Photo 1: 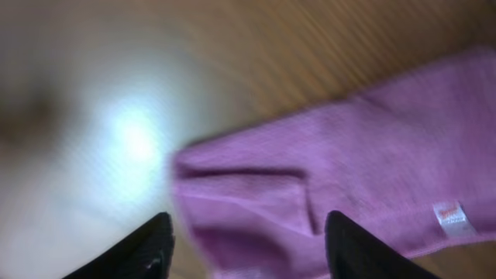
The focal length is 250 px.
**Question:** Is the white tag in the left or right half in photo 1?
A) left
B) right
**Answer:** B

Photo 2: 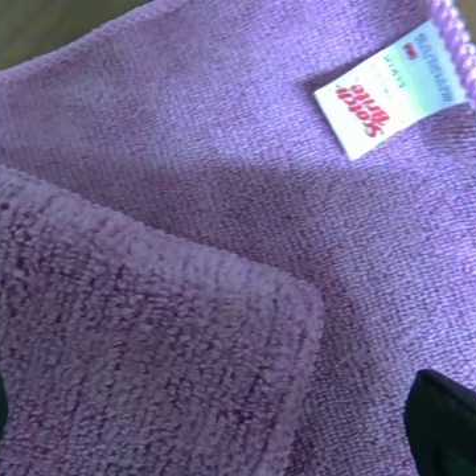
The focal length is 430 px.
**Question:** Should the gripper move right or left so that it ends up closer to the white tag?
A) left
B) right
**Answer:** B

